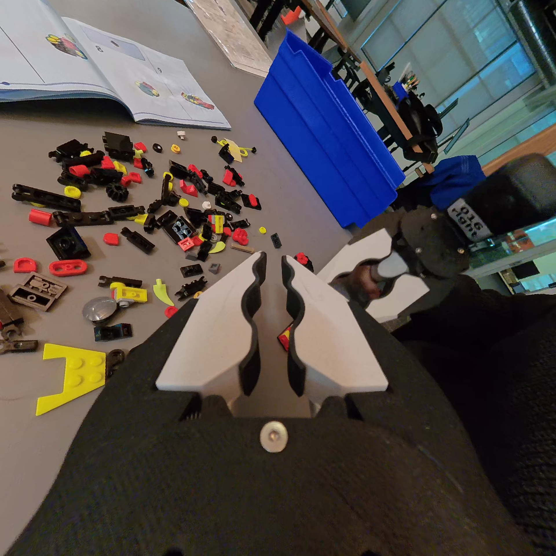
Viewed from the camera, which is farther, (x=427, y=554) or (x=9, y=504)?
(x=9, y=504)

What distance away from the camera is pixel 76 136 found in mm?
170

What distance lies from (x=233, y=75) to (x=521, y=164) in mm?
429

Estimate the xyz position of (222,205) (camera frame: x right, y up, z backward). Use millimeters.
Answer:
(-57, 74, -238)

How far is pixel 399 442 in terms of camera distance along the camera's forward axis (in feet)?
0.162

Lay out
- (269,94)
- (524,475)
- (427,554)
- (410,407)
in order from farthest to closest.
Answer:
(269,94) > (524,475) > (410,407) > (427,554)

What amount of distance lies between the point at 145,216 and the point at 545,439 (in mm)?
335

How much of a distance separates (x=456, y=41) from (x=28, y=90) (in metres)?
7.675

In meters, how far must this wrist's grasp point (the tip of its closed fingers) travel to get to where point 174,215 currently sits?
0.101

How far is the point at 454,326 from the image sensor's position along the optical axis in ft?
1.161

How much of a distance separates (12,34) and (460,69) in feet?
24.999

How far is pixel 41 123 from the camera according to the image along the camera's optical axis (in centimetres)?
15.7

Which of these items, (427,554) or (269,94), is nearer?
(427,554)

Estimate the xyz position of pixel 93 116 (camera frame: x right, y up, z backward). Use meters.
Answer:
(-0.147, 0.129, -0.186)

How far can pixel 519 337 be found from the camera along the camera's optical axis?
260 mm

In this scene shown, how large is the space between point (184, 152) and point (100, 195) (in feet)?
0.348

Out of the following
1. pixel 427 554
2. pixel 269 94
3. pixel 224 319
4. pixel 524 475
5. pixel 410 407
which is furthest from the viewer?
pixel 269 94

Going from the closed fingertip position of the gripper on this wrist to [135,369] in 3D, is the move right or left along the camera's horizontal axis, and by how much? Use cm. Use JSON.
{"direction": "left", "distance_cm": 4.1}

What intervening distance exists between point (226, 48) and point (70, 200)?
1.475 ft

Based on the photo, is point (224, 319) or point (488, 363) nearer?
point (224, 319)

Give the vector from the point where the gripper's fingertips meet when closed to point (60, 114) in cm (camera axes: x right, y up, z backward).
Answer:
(-15.7, 10.4, -1.6)

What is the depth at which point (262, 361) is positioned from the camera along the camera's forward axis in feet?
0.637

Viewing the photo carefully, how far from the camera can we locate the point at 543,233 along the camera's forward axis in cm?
434.7

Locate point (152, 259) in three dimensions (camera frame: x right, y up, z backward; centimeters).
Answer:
(-9.1, 1.4, -16.9)

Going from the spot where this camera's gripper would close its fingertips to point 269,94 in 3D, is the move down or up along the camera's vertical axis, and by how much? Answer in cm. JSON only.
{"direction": "up", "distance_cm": 28.1}

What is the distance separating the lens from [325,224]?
0.384 m

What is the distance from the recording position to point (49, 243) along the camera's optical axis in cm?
13.1
